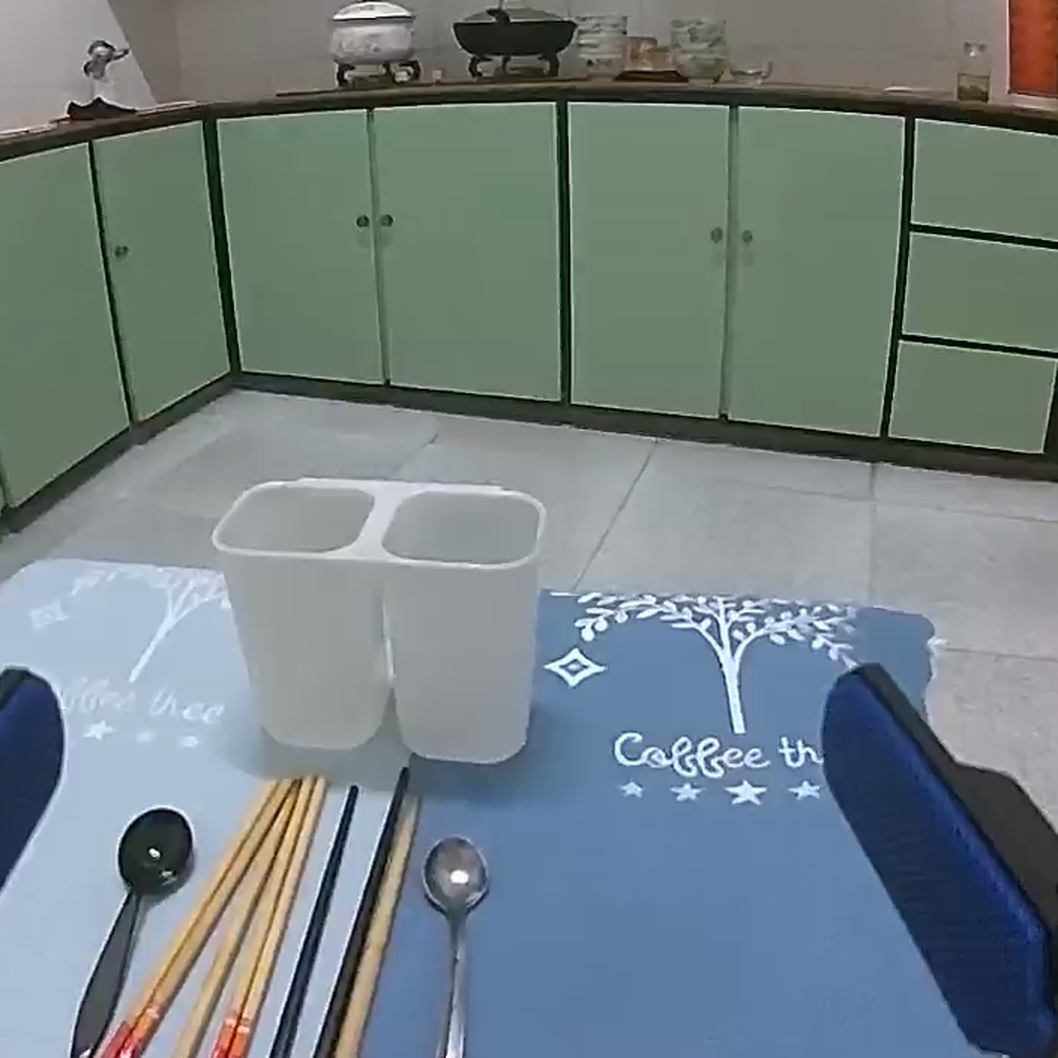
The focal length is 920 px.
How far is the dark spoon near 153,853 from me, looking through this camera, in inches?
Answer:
approx. 14.7 inches
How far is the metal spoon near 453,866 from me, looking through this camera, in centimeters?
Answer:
approx. 37.1 centimeters
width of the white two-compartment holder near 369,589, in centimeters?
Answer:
approx. 14.4 centimeters
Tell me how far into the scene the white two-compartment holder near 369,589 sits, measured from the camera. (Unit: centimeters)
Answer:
approx. 41.5 centimeters
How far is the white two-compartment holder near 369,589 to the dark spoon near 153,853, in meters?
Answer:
approx. 0.162 meters
